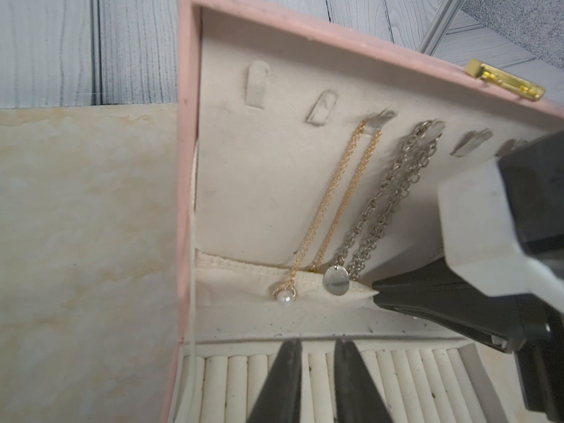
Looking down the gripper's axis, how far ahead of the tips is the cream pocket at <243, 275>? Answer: 6.2 centimetres.
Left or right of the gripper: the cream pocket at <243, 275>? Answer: Left.
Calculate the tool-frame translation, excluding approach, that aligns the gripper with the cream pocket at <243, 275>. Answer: 3.9 centimetres left, then 2.8 centimetres down.
